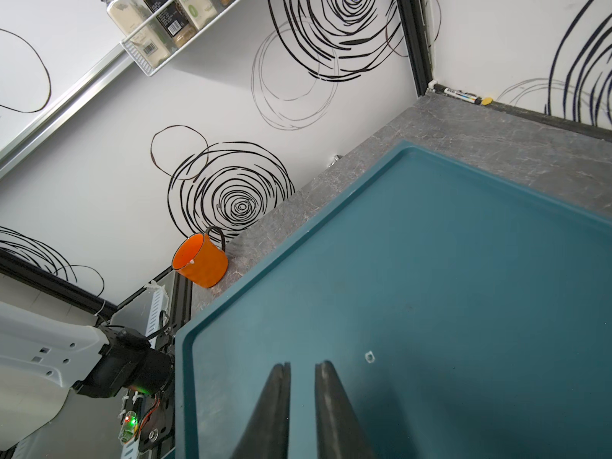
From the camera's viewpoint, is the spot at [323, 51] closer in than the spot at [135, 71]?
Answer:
No
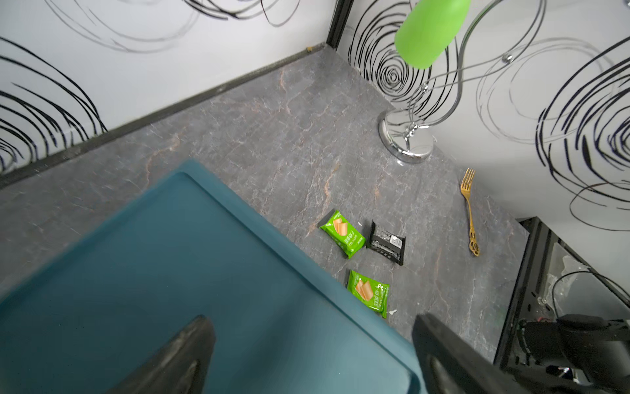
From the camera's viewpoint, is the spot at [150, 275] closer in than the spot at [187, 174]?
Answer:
Yes
